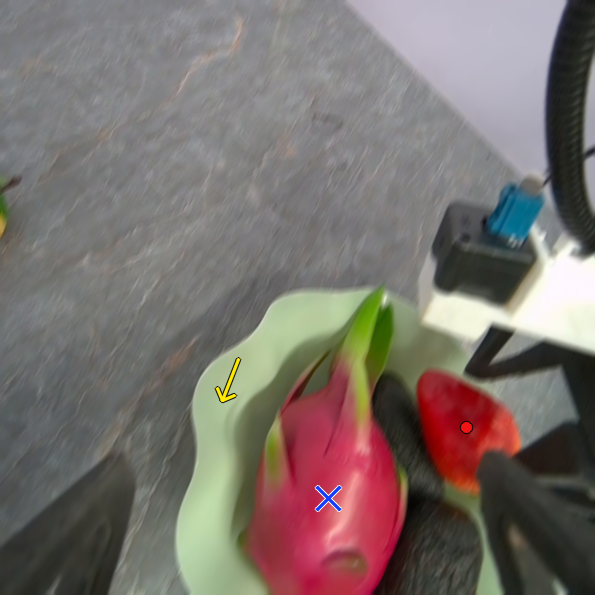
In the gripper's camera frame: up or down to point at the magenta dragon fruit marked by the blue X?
Down
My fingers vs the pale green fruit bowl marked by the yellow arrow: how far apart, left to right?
Left: 44 mm
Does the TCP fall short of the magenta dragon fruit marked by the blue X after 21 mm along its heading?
Yes
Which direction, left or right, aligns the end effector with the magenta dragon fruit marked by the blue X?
Right
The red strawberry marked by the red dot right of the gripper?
Yes
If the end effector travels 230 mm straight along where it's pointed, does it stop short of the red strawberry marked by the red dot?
No
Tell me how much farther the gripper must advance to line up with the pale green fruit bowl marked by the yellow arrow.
106 mm
